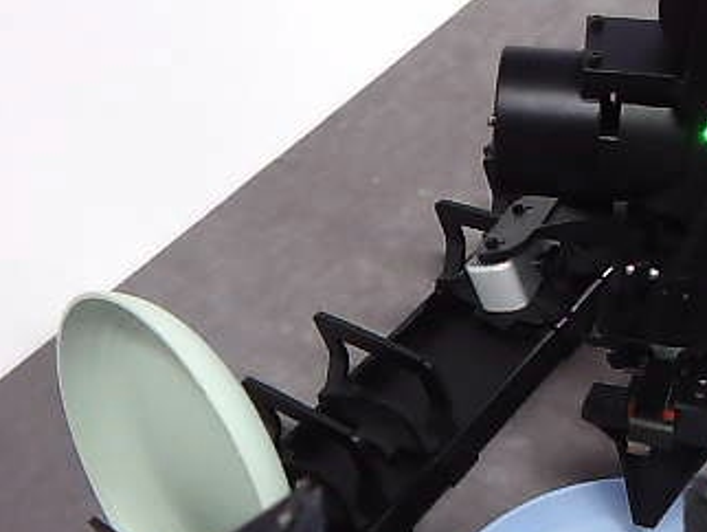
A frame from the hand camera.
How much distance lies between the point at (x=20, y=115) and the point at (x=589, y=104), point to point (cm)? 54.5
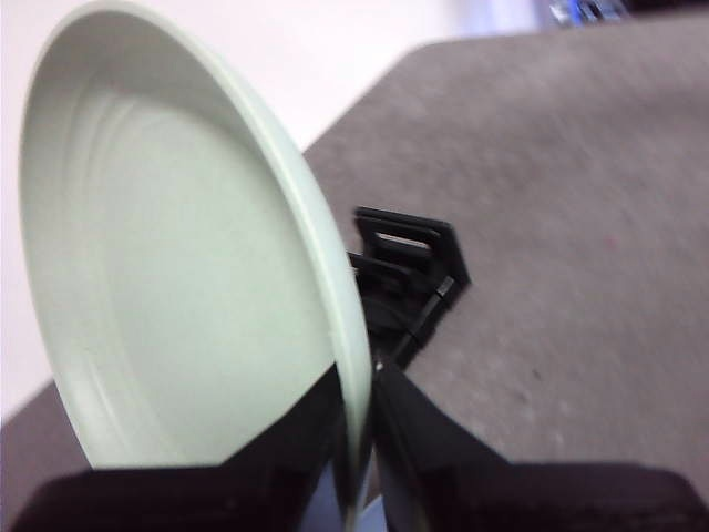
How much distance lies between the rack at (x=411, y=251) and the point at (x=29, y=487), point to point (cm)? 47.1
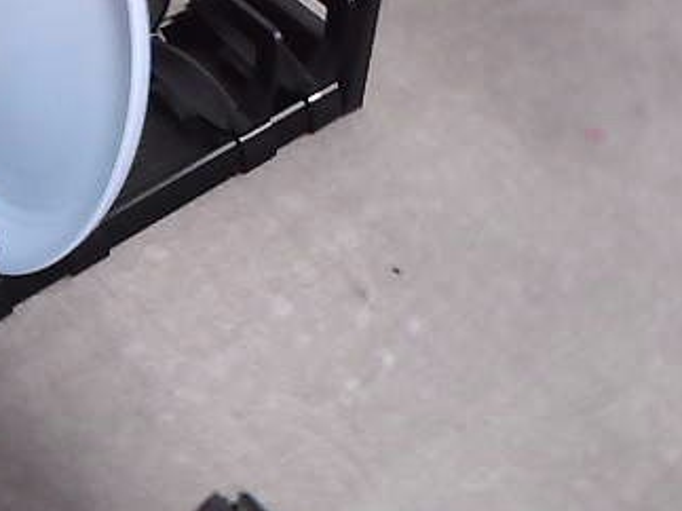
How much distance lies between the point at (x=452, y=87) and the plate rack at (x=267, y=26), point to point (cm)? 14.2
